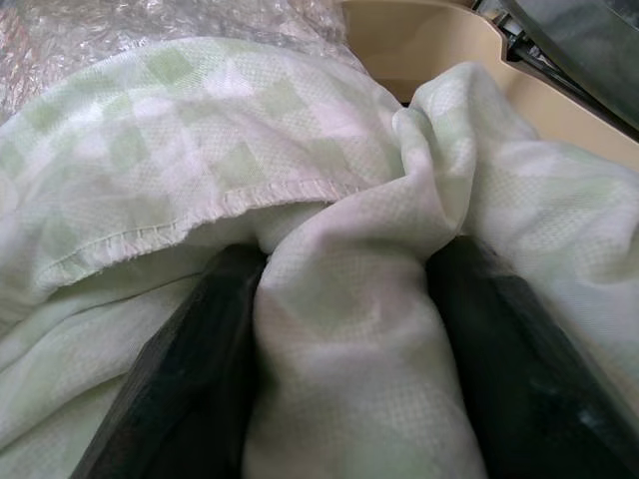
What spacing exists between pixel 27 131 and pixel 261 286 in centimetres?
9.2

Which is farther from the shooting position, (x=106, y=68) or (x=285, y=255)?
(x=106, y=68)

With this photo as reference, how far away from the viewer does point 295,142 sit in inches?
3.60

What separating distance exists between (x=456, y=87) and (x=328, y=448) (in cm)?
8.7

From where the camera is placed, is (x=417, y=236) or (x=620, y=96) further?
(x=620, y=96)

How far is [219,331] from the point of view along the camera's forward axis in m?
0.06

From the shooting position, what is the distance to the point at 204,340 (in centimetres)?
6.1

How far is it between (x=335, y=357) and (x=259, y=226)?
3.1 cm

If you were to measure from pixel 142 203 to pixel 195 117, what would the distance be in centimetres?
2.6

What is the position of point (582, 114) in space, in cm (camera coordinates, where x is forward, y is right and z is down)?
(35.1, 22.8, -10.5)

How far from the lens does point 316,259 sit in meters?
0.07

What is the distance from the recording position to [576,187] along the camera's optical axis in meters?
0.09

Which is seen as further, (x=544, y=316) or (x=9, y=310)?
(x=9, y=310)

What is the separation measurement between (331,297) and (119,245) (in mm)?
43

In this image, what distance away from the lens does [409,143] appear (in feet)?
0.29

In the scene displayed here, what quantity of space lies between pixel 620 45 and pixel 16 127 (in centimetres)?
40.5

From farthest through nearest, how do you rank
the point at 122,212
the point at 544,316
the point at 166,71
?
the point at 166,71, the point at 122,212, the point at 544,316

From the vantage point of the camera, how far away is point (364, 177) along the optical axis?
86 mm

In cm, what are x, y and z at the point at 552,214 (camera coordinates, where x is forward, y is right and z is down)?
(8.4, 4.8, -0.4)

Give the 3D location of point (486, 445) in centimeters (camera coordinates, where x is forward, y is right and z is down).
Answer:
(6.1, 2.5, 3.2)

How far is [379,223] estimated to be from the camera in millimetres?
73

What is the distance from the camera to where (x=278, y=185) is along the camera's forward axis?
0.08 meters

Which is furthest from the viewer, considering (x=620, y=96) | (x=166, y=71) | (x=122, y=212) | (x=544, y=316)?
(x=620, y=96)
